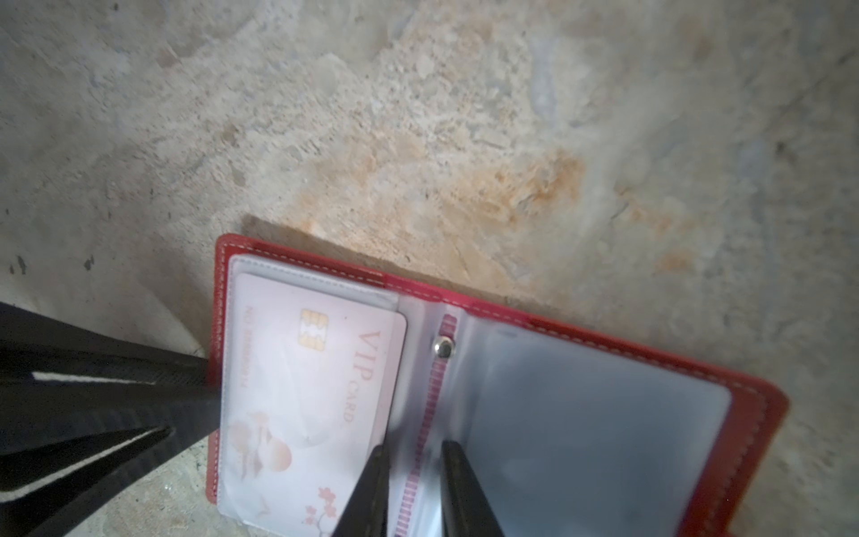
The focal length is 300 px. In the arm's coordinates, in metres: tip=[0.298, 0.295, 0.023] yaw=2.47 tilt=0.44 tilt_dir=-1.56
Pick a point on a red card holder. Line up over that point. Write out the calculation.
Red card holder: pixel (756, 401)
Spot straight below the gripper: (416, 450)
Gap right in the picture ≈ 0.087 m
Gap up in the picture ≈ 0.027 m
Picture right, in the arm's axes = (cos(yaw), sin(yaw)) = (cos(2.47), sin(2.47)) = (-0.783, 0.622)
Picture up, in the arm's axes = (-sin(yaw), cos(yaw)) = (-0.622, -0.783)
Move = gap right × picture right + gap up × picture up = 0.087 × (-0.783, 0.622) + 0.027 × (-0.622, -0.783) = (-0.085, 0.033) m
Target = tip + move = (0.298, 0.295) + (-0.085, 0.033) = (0.213, 0.328) m
Distance to move = √((-0.085)² + 0.033²) = 0.091 m
Lined up before the move (within 0.02 m)? 0.091 ≥ 0.02, so no
